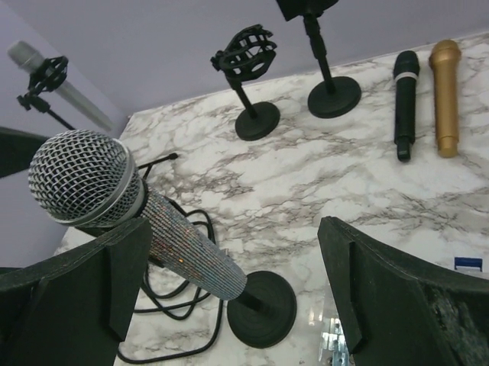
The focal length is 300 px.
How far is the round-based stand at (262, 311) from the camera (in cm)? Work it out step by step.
Actual span ≈ 10.8 cm
Endpoints: (241, 341), (285, 280)
Span in pixels = sqrt((285 - 241)^2 + (341 - 280)^2) = 75 px
Depth = focal length * actual span / span in pixels = 300 * 10.8 / 75 = 43.2 cm
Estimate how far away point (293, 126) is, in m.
0.636
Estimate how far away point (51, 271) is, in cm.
8.1
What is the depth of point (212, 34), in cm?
70.9
